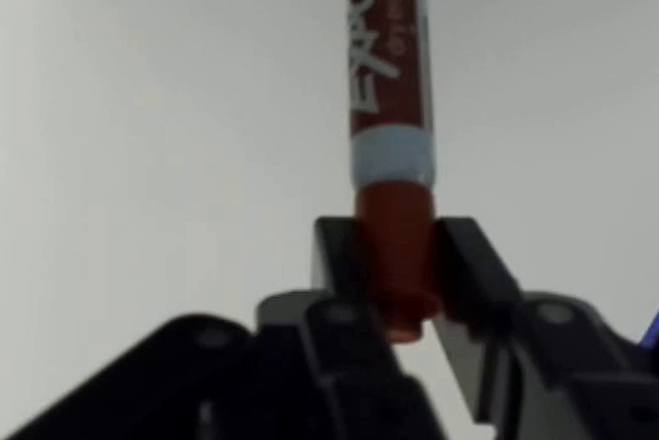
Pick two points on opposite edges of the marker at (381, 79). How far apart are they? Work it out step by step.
Real size ≈ 1.6 cm
Edges: (347, 81), (428, 77)
Size in the image = √((428 − 347)² + (81 − 77)²) = 81 px
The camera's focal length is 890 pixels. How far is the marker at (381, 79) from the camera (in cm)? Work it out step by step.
Depth = focal length × real size ÷ size in the image = 890 × 1.6 ÷ 81 = 17.6 cm
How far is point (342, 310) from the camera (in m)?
0.128
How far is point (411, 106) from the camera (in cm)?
17.3
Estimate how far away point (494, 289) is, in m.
0.137
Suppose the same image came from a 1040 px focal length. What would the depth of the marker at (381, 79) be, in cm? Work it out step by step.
Depth = focal length × real size ÷ size in the image = 1040 × 1.6 ÷ 81 = 20.5 cm
